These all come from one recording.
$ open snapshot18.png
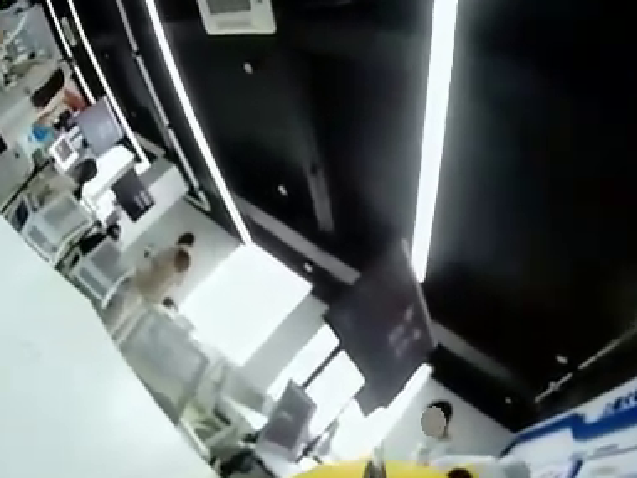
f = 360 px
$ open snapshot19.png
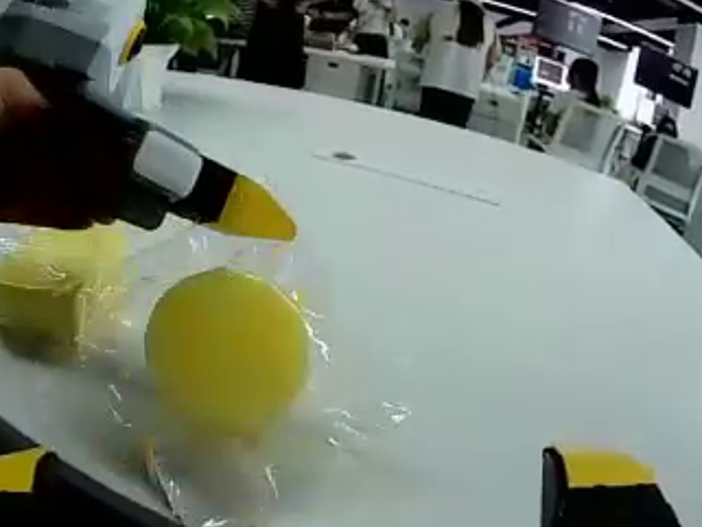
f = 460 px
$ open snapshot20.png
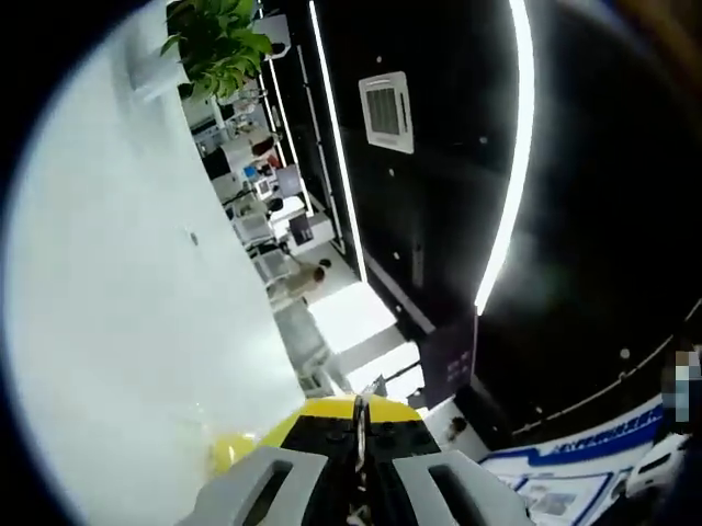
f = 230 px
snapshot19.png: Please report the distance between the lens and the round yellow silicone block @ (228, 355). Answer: 0.2 m
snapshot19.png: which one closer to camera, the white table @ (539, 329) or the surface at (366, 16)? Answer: the white table @ (539, 329)
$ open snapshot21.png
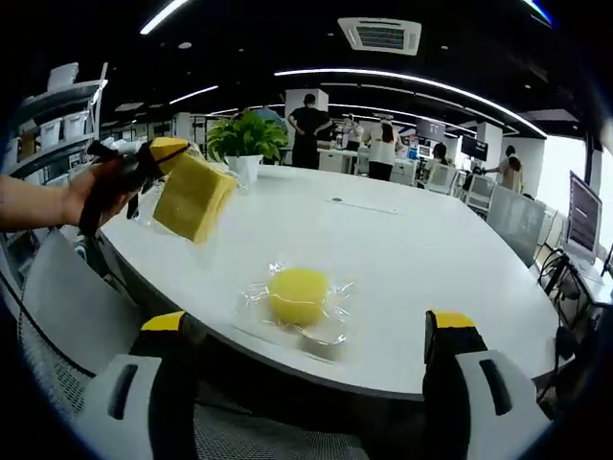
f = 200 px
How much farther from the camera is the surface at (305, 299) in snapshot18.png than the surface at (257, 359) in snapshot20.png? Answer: 4.7 m
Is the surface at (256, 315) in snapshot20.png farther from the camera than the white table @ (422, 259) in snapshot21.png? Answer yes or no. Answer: yes
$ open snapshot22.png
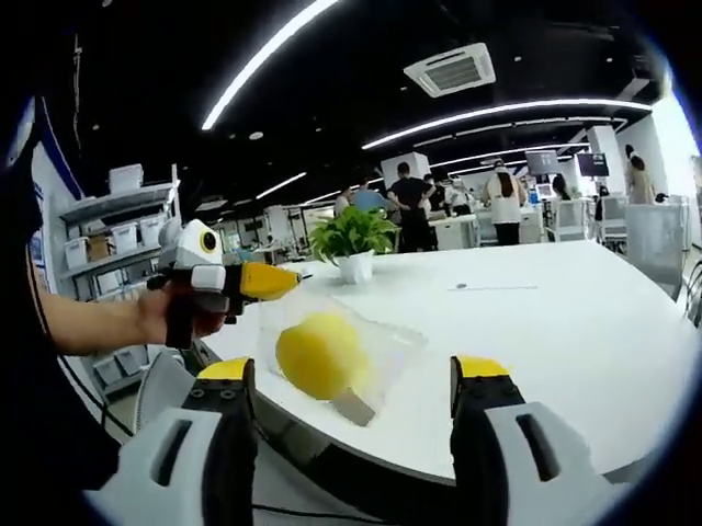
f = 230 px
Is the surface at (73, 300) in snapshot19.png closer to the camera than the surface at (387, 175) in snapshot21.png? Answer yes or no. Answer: yes
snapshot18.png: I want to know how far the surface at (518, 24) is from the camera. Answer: 1.3 m
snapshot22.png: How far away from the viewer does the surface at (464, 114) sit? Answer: 2.9 m
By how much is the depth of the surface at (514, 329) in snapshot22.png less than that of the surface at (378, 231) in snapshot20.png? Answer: 3.6 m
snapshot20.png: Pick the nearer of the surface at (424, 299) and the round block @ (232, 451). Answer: the round block @ (232, 451)
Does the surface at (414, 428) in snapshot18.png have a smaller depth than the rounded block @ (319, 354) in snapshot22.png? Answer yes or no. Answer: no
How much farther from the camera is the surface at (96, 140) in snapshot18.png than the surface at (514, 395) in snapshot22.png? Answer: 2.7 m
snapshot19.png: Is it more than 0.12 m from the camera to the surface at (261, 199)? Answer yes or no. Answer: yes
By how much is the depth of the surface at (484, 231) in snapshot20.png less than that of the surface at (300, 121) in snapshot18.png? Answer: 0.8 m
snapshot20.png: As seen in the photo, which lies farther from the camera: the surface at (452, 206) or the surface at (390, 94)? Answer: the surface at (452, 206)
